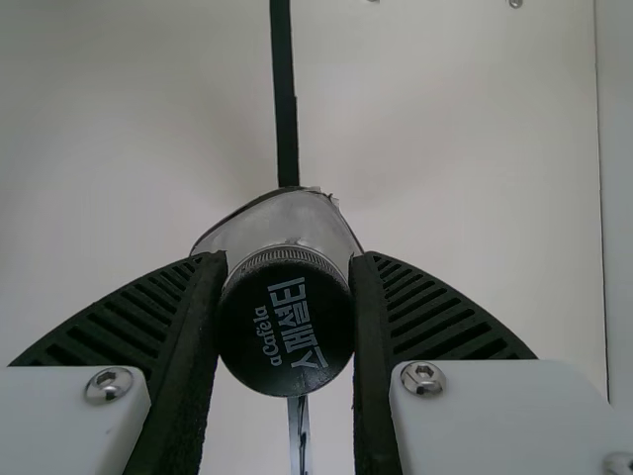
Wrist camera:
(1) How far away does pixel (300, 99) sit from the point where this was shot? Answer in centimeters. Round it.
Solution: 35 cm or so.
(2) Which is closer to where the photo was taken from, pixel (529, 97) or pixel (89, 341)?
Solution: Pixel (89, 341) is closer to the camera.
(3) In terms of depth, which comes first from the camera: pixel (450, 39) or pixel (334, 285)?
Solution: Pixel (334, 285) is closer.
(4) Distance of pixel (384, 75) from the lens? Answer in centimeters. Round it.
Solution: The depth is 35 cm.
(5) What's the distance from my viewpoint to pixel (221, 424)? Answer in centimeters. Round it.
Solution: It's about 33 cm away.
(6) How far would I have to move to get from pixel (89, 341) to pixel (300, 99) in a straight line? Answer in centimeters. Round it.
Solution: Somewhere around 30 cm.
